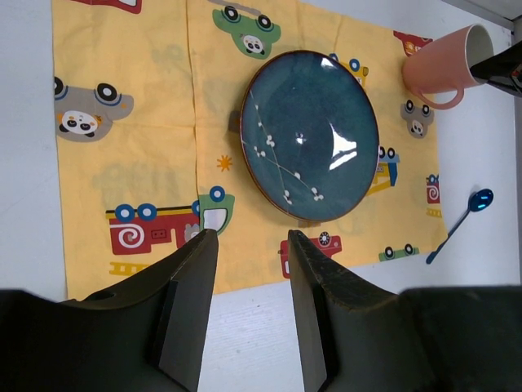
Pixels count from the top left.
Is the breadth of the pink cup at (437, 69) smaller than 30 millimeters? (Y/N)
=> N
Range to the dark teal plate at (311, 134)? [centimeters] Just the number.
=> 42.0
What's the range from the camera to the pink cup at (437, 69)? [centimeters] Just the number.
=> 45.2
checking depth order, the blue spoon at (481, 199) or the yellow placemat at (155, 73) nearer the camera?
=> yellow placemat
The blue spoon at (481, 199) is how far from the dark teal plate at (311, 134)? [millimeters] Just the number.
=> 395
